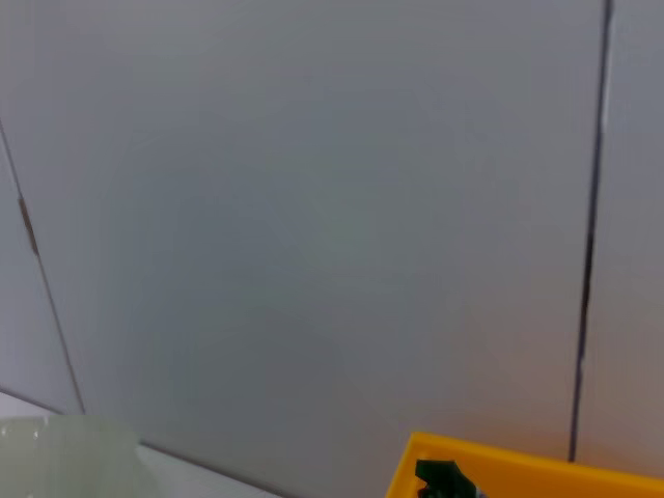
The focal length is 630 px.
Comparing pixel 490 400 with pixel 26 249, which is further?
pixel 26 249

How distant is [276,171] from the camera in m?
0.355

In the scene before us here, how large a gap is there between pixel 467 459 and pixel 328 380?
109 mm

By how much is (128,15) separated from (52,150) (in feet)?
0.423

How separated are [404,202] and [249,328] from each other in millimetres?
152

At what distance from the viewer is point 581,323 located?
306mm

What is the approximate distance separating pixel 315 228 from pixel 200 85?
0.339 feet

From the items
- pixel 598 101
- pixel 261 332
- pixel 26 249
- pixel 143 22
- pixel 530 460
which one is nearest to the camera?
pixel 598 101

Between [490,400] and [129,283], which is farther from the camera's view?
[129,283]

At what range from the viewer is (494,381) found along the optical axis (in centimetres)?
34.3

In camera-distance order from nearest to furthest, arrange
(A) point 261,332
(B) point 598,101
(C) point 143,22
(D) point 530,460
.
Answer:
1. (B) point 598,101
2. (D) point 530,460
3. (C) point 143,22
4. (A) point 261,332

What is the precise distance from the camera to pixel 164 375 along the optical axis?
1.583 ft

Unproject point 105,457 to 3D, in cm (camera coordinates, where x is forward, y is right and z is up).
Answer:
(45.4, -16.7, -14.8)

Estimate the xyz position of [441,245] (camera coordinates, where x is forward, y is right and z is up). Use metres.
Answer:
(0.324, 0.053, 0.003)

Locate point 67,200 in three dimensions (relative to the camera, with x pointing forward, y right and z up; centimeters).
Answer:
(45.4, -19.4, 3.6)

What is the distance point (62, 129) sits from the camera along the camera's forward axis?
426 millimetres

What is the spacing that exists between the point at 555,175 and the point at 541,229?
27 mm

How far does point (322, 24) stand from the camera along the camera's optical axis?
0.307 meters

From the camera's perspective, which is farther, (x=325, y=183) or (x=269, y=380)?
(x=269, y=380)

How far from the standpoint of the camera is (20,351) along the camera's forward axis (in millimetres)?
572

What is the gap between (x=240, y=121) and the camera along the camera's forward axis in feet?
1.158

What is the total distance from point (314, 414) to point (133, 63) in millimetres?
248

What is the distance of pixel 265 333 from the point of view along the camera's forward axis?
41.2 centimetres
